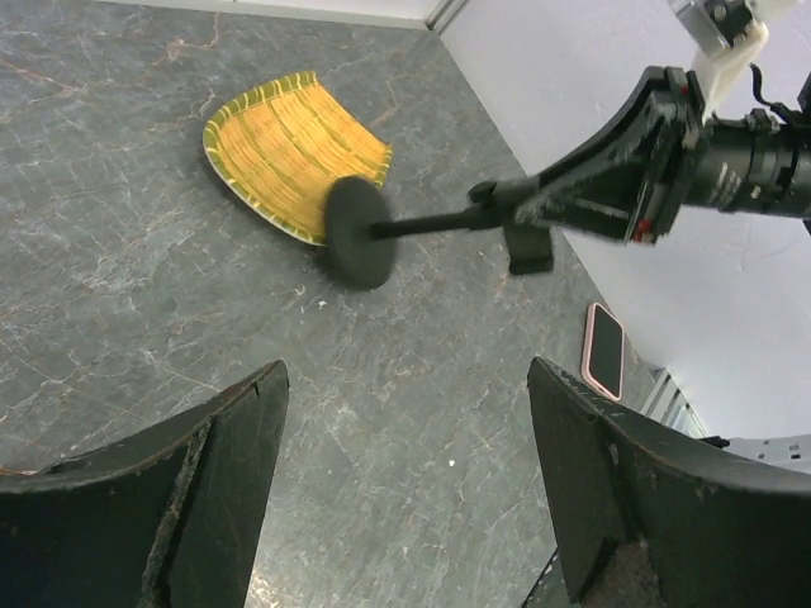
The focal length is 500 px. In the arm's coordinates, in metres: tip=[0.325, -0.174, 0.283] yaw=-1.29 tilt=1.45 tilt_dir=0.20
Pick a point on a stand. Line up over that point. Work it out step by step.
Stand: pixel (360, 234)
Going straight down, the gripper lands at: (190, 500)
Offset right in the picture: about 0.093 m
Offset up in the picture: about 0.246 m
Picture right, in the arm's axes = (cos(yaw), sin(yaw)) = (cos(-1.29), sin(-1.29)) = (0.277, -0.961)
Picture up, in the arm's axes = (-sin(yaw), cos(yaw)) = (0.961, 0.277)
Move = offset right * picture right + offset up * picture up = 0.093 * (0.277, -0.961) + 0.246 * (0.961, 0.277) = (0.262, -0.021) m
New position = tip + move = (0.325, -0.174) + (0.262, -0.021) = (0.587, -0.195) m
Length of the move = sqrt(0.262^2 + (-0.021)^2) = 0.263 m
Lined up to begin with (within 0.02 m)? 0.263 >= 0.02, so no
